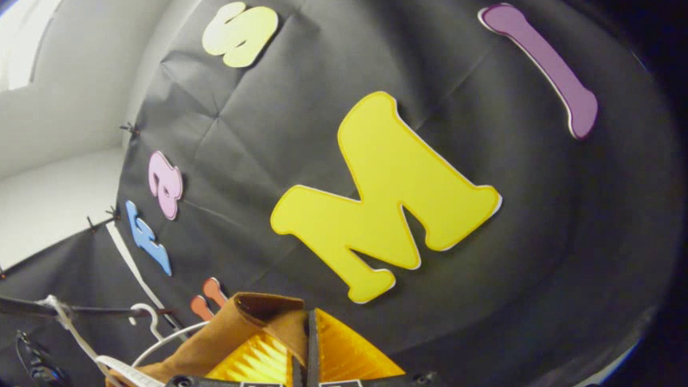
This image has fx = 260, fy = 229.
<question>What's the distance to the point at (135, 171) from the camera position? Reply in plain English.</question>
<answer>Relative to the camera, the point at (135, 171) sits at a depth of 71.5 cm.</answer>
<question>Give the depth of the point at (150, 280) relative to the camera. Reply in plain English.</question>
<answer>The camera's distance to the point at (150, 280) comes out to 80.6 cm.</answer>
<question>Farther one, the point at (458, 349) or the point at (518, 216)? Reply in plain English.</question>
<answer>Seen from the camera, of the point at (458, 349) and the point at (518, 216) the further one is the point at (458, 349).</answer>
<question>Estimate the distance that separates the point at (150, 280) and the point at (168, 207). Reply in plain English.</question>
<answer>Straight-line distance, the point at (150, 280) to the point at (168, 207): 49.6 cm.</answer>
